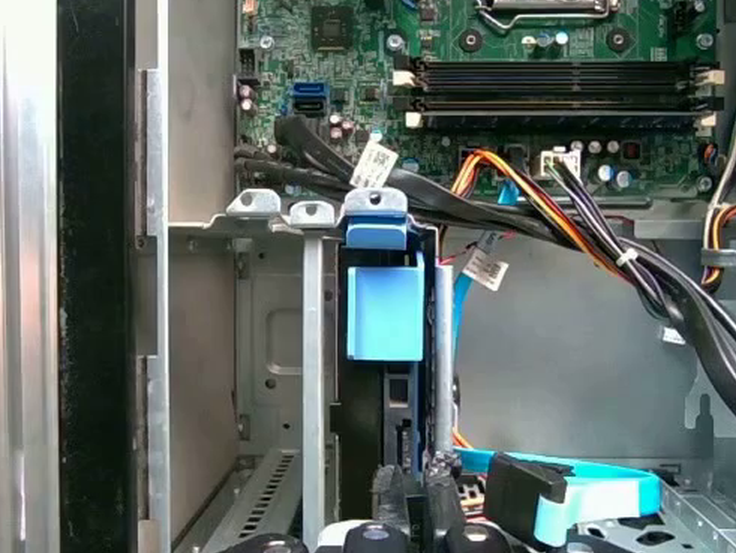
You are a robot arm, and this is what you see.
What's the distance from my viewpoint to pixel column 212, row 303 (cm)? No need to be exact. Its depth is about 28 cm.
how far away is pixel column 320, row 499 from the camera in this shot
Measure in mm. 172 mm from the camera.
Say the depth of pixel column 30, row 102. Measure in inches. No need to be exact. Roughly 13 in.
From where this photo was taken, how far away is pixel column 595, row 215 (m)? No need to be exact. 0.25 m or so.
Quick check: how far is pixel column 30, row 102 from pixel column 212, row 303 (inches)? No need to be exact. 6 in
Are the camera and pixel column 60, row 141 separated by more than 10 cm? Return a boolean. True
